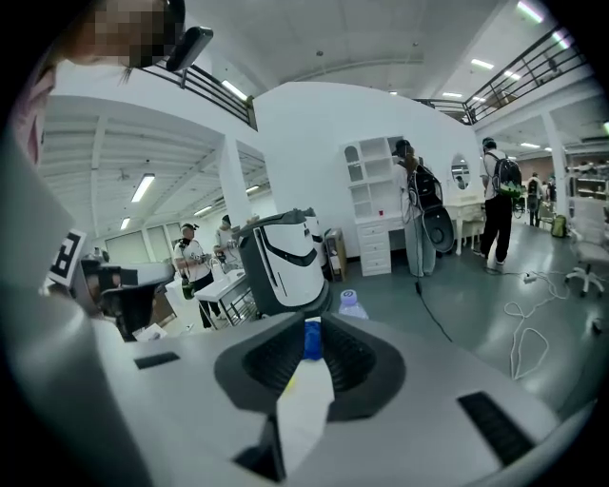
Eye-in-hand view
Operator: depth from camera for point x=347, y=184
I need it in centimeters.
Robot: 193
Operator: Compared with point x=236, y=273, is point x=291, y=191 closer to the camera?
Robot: No.
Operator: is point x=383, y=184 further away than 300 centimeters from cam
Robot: No.
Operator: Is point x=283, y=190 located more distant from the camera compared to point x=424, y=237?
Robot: Yes.
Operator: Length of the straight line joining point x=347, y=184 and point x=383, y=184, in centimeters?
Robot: 55
